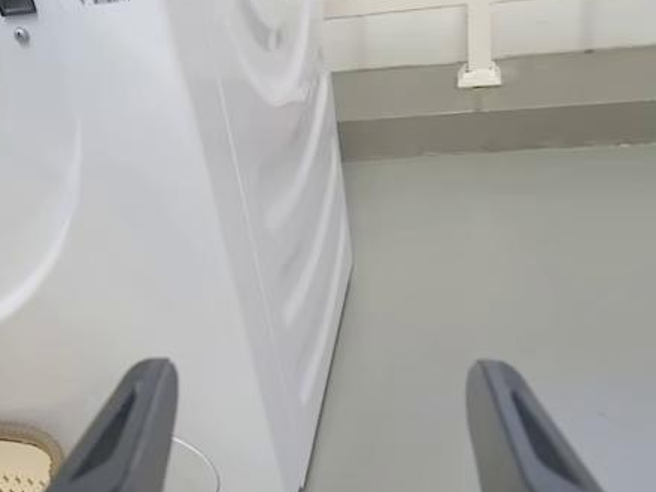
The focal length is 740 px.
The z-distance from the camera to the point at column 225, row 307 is 48 cm.
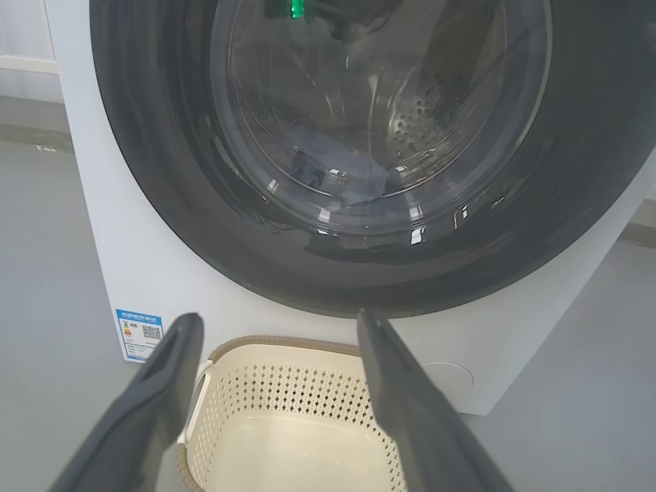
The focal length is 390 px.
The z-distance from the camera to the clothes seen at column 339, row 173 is 41 cm.
